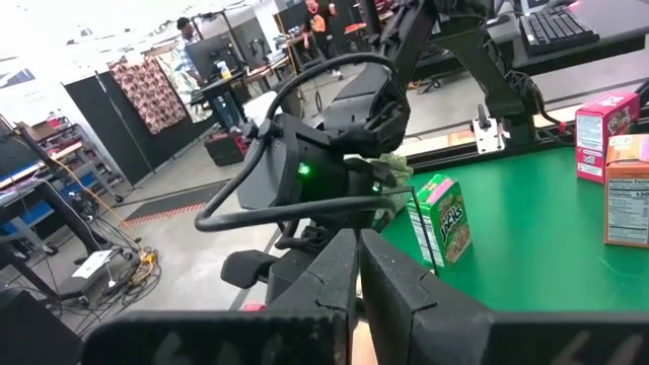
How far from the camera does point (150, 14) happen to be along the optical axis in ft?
17.09

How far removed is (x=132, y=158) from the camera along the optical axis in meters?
5.02

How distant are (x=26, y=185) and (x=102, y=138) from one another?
8.040ft

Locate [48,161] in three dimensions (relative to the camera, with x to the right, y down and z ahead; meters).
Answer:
(-2.187, -0.188, 2.543)

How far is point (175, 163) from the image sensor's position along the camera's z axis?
17.624 feet

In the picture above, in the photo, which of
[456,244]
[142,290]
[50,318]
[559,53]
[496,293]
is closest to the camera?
[496,293]

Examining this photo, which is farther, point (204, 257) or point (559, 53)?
point (204, 257)

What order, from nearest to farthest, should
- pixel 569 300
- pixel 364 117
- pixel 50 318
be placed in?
pixel 364 117 → pixel 569 300 → pixel 50 318

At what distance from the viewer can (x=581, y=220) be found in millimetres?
466

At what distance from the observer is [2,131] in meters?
2.45

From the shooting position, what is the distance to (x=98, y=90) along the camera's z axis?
4672mm

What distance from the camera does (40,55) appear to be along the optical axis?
4349 mm

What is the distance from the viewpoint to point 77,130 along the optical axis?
467.4cm

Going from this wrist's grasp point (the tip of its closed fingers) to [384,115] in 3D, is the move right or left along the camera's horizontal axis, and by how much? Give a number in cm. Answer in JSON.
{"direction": "right", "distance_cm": 4.2}

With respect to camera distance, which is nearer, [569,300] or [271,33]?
[569,300]

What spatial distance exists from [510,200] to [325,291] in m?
0.58

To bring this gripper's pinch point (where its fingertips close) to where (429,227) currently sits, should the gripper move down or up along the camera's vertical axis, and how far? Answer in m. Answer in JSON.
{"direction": "down", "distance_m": 0.038}

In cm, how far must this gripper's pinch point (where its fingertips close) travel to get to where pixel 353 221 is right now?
18.4

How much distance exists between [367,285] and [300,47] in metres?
5.89

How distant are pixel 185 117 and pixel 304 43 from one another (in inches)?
96.64

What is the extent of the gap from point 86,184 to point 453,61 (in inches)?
206.62

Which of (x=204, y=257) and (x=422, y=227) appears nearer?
(x=422, y=227)

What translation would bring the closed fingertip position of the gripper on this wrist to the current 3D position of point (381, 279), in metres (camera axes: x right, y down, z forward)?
(0.002, 0.002, -0.034)

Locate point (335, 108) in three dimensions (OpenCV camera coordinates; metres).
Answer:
(0.008, -0.076, 0.328)

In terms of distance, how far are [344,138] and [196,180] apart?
4342 mm

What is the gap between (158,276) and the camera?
2.57 m

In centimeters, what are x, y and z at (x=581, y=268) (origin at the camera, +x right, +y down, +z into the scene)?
(31.8, 10.3, 40.6)
